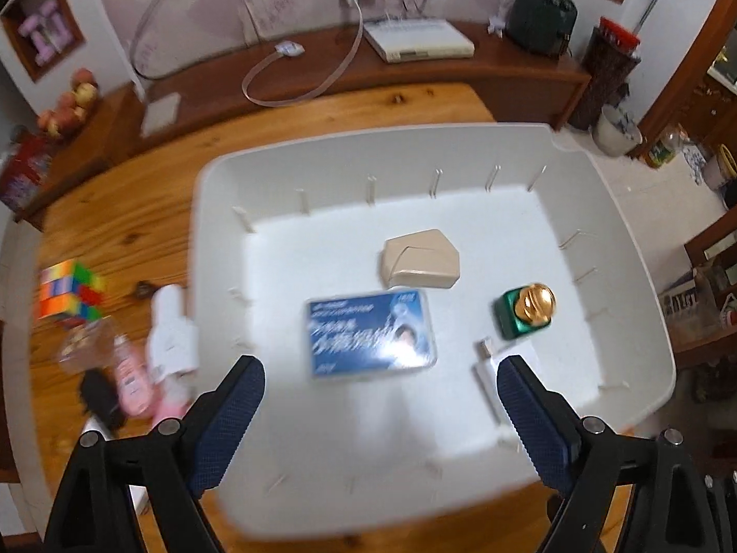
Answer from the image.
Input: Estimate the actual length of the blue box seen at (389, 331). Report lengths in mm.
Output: 82 mm
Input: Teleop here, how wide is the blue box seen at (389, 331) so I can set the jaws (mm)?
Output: 51 mm
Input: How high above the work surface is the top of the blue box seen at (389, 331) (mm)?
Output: 35 mm
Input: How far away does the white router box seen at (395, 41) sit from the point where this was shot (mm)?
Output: 809 mm
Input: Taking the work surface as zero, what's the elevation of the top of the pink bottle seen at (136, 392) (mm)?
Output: 18 mm
